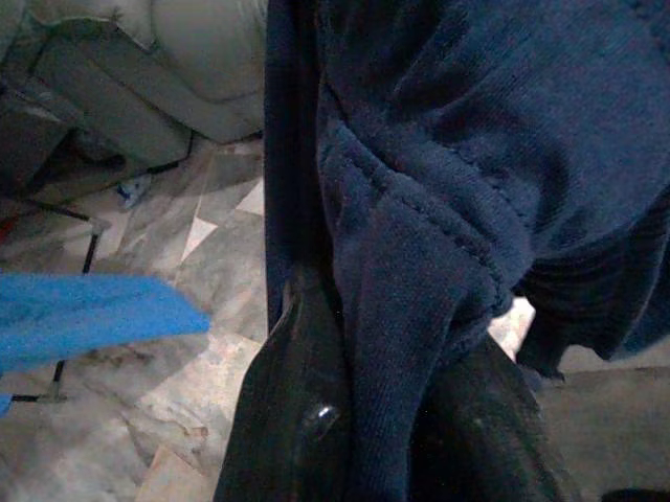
| Distance (the point at (417,176), the point at (108,384)) (mm) | 1279 |
| depth reading for the point at (344,420) (mm) | 56 |
| closest to lens, the point at (162,468) or the point at (108,384) | point at (162,468) |
| which nearer the point at (164,44) or the point at (439,182) | point at (439,182) |
| the point at (499,173) depth (from camera) (mm) | 62 |
